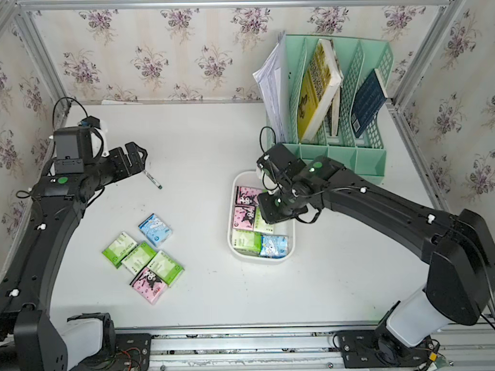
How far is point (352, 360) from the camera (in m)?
0.737
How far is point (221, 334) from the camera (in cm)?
78.2
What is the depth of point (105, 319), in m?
0.668
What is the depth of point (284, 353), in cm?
76.0
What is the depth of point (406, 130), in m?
1.215
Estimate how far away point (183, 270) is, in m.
0.862
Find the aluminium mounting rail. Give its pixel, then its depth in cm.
(467, 348), 77.0 cm
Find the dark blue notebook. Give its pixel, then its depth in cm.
(365, 108), 108.7 cm
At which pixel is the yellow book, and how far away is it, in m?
(312, 112), 1.010 m
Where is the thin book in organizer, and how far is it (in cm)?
(335, 113), 105.5 cm
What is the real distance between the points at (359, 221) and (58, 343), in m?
0.450
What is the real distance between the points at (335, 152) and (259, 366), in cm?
56.8
